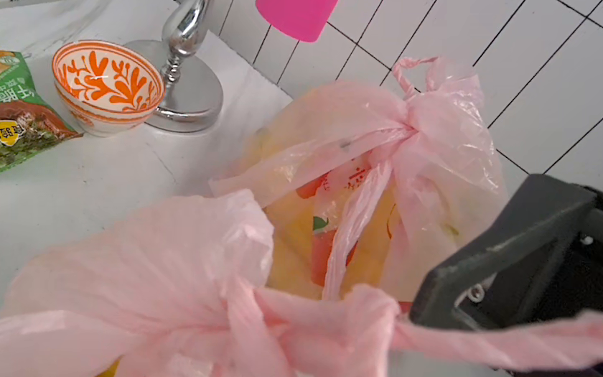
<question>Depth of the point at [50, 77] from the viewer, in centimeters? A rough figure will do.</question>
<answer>The camera is 49 centimeters from the point at [50, 77].</answer>
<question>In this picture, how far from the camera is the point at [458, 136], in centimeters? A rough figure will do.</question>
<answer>It's roughly 39 centimeters from the lens.</answer>
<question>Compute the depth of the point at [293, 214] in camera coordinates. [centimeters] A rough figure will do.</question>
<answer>42 centimeters from the camera.</answer>
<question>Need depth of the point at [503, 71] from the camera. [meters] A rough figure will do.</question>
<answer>It's roughly 0.64 meters from the lens.</answer>
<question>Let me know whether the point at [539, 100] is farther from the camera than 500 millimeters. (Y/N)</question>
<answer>Y</answer>
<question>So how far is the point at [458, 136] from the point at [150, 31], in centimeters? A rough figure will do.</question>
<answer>It comes to 45 centimeters.</answer>
